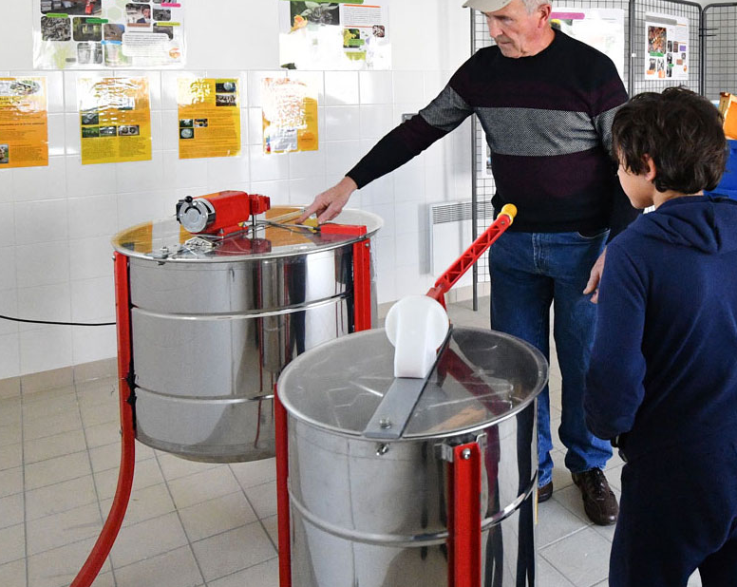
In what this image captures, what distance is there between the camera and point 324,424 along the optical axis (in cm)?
107

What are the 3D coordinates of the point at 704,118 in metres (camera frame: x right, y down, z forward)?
(0.50, -0.26, 1.16)

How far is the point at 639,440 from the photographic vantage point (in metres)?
1.21

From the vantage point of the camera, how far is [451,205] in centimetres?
417

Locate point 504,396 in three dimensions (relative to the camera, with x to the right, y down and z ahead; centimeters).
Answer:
(20, 15, 113)

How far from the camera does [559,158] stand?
6.48ft

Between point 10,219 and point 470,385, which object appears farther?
point 10,219

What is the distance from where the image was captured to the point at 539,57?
6.47ft

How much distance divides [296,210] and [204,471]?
3.07 ft

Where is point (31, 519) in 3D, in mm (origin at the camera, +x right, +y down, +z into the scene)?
(-968, 648, 2242)

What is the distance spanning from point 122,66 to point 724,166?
8.53 feet

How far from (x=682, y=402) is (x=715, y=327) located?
12 cm

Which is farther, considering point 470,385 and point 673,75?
point 673,75

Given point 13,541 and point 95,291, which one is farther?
point 95,291

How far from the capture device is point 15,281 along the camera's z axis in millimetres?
3090

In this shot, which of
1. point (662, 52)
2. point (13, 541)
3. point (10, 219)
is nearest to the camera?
point (13, 541)

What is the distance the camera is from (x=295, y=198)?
12.0 feet

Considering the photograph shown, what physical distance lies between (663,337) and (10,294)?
106 inches

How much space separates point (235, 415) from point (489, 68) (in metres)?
1.10

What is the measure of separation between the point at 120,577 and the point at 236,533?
1.07 feet

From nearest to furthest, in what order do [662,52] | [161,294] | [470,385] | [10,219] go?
[470,385] < [161,294] < [10,219] < [662,52]

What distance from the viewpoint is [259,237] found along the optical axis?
1.84 m

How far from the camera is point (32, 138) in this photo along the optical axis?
301cm
